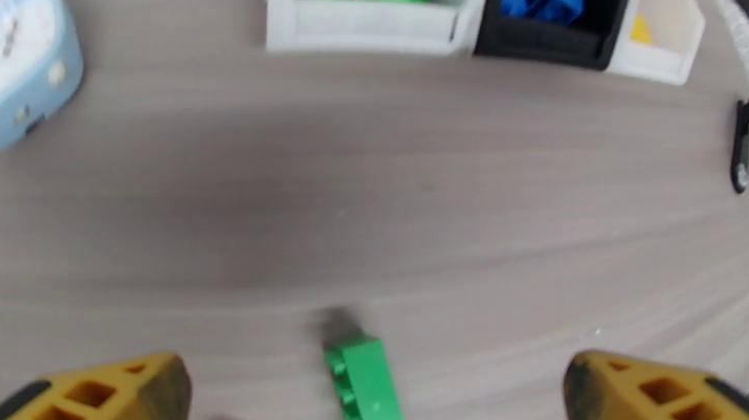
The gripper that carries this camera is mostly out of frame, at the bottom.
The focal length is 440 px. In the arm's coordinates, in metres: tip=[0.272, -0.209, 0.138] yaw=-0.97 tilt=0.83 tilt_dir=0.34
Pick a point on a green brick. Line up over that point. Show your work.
Green brick: pixel (358, 362)
Going straight down, the gripper lands at: (303, 344)
Error right in the picture ≈ 0.021 m
Error up in the picture ≈ -0.006 m
Picture right, in the arm's axes = (cos(yaw), sin(yaw)) = (cos(-0.97), sin(-0.97)) = (0.565, -0.825)
Picture up, in the arm's axes = (-sin(yaw), cos(yaw)) = (0.825, 0.565)
Move = error right × picture right + error up × picture up = 0.021 × (0.565, -0.825) + (-0.006) × (0.825, 0.565) = (0.007, -0.021) m
Goal = tip + move = (0.272, -0.209) + (0.007, -0.021) = (0.279, -0.230) m
Length of the move = √(0.007² + (-0.021)²) = 0.022 m
Lined up to begin with (within 0.02 m)? 0.022 ≥ 0.02, so no
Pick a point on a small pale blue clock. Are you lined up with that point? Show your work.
Small pale blue clock: pixel (18, 65)
Going straight down, the gripper lands at: (303, 344)
Error right in the picture ≈ -0.176 m
Error up in the picture ≈ 0.125 m
Picture right, in the arm's axes = (cos(yaw), sin(yaw)) = (cos(-0.97), sin(-0.97)) = (0.565, -0.825)
Picture up, in the arm's axes = (-sin(yaw), cos(yaw)) = (0.825, 0.565)
Move = error right × picture right + error up × picture up = -0.176 × (0.565, -0.825) + 0.125 × (0.825, 0.565) = (0.004, 0.216) m
Goal = tip + move = (0.272, -0.209) + (0.004, 0.216) = (0.276, 0.007) m
Length of the move = √(0.004² + 0.216²) = 0.216 m
Lined up (within 0.02 m)? 0.216 ≥ 0.02, so no
